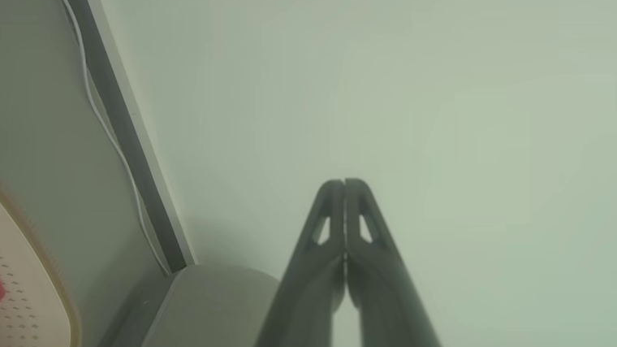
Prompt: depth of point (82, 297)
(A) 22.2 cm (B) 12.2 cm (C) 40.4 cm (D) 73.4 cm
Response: D

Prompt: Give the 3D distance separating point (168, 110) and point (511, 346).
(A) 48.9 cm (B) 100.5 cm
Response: B

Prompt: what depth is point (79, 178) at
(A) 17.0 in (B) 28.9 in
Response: B

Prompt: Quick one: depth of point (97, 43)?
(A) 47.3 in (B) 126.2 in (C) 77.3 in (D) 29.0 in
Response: D

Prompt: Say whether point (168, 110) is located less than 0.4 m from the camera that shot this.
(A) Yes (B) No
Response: B

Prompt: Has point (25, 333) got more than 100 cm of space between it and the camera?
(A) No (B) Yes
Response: A

